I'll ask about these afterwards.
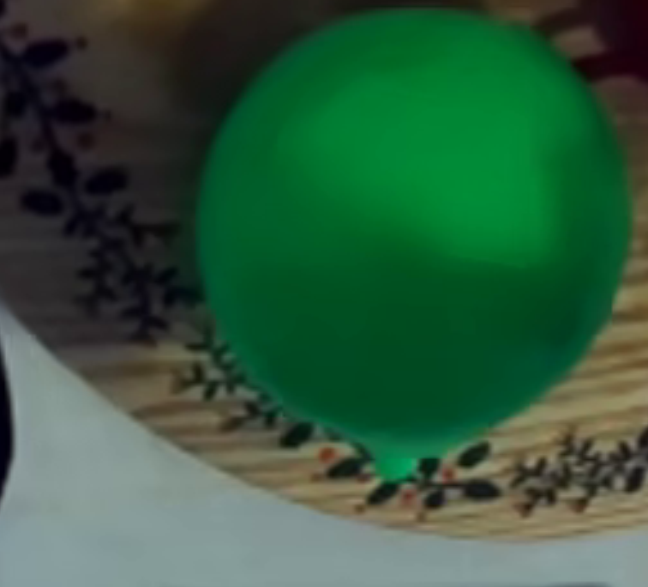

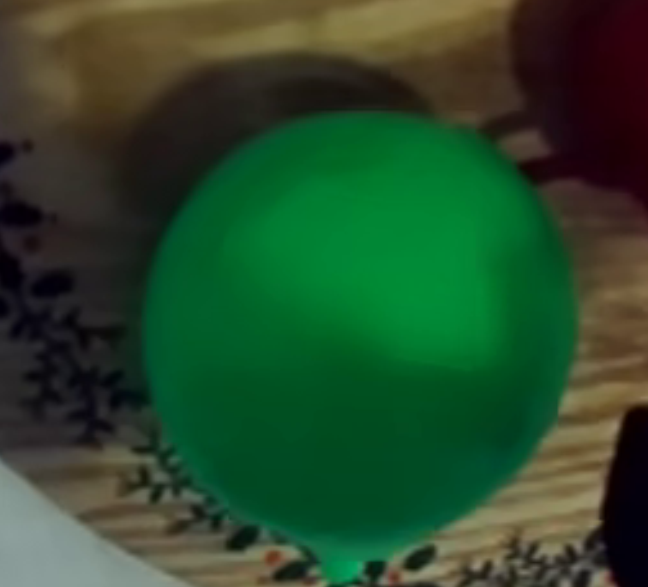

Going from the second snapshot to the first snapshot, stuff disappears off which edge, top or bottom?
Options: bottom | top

top

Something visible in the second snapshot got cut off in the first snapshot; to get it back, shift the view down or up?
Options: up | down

up

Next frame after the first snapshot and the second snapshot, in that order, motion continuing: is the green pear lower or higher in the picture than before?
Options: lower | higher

lower

